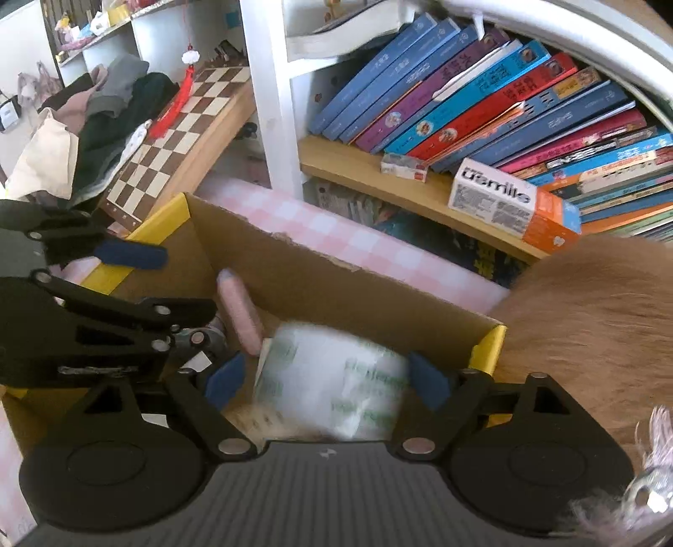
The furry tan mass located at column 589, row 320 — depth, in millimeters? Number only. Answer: 114
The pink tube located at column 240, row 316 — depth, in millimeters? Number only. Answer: 250
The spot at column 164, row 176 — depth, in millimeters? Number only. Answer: 321
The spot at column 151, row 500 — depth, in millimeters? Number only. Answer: 37
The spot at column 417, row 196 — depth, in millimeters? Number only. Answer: 323
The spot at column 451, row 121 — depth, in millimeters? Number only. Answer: 291
